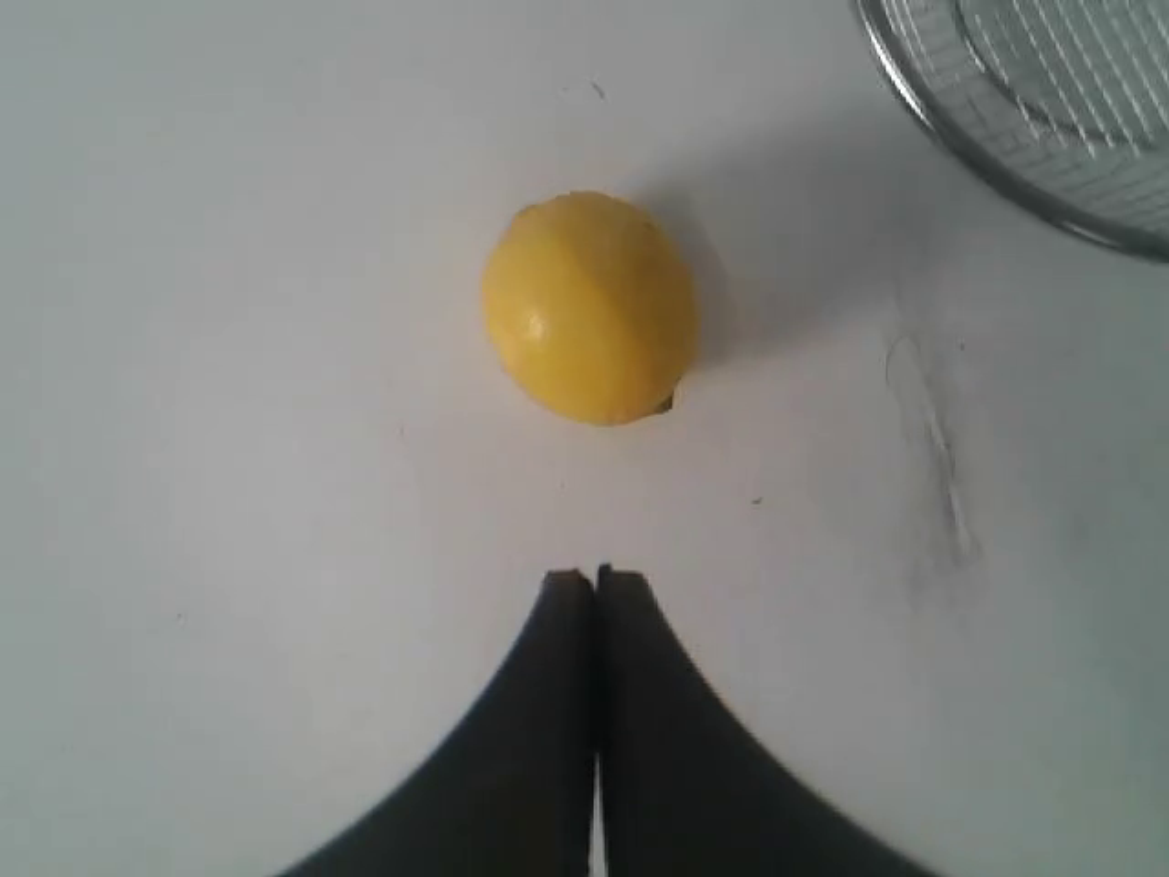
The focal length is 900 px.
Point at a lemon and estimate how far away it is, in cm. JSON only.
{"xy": [590, 311], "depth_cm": 22.5}
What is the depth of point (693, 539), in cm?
27.6
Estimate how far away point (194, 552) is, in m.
0.277
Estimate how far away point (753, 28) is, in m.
0.288
